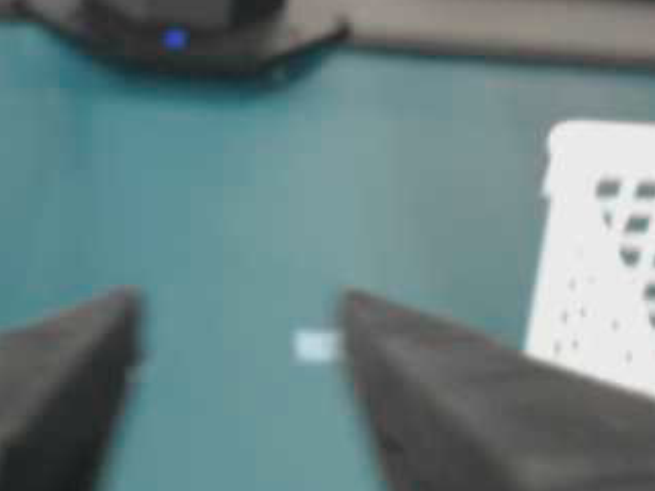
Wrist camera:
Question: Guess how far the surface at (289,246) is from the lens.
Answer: The surface at (289,246) sits about 25.0 in away.

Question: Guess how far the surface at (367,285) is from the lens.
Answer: The surface at (367,285) sits about 24.3 in away.

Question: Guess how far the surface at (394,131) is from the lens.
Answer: The surface at (394,131) sits about 29.2 in away.

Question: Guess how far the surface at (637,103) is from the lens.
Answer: The surface at (637,103) sits about 31.8 in away.

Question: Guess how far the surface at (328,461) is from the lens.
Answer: The surface at (328,461) sits about 20.4 in away.

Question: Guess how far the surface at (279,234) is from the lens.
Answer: The surface at (279,234) sits about 25.3 in away.

